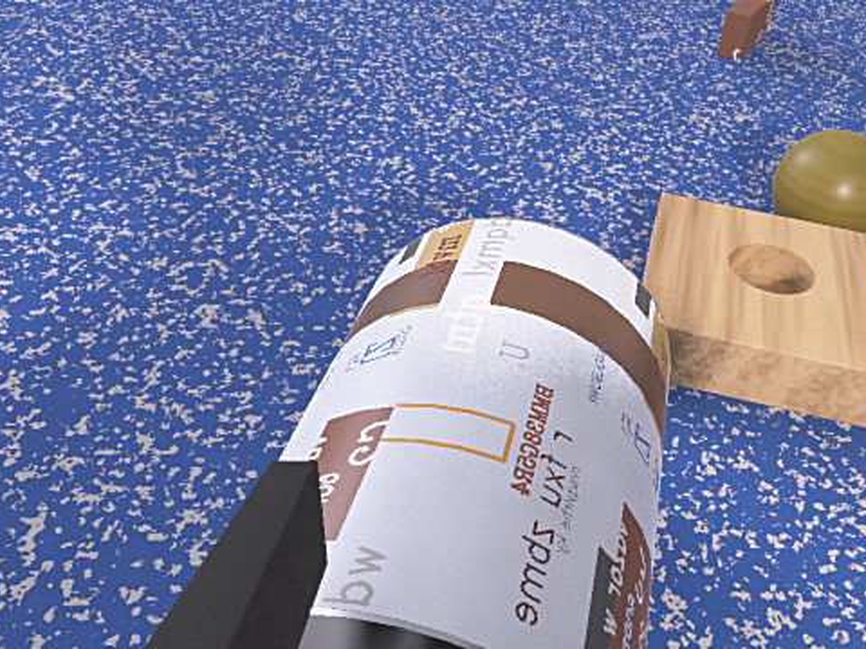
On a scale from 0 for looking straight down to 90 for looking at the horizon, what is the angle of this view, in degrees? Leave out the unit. 51
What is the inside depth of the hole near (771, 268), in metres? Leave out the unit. 0.012
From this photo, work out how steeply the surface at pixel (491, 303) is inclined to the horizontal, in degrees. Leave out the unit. 5
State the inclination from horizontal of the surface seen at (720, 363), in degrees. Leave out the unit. 90
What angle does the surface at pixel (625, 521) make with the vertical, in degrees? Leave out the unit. 38
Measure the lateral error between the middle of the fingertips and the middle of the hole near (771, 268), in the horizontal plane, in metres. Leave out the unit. 0.180
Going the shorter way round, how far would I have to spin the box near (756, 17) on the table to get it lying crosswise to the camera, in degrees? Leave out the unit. 57
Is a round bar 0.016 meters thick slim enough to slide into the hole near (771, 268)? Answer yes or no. Yes
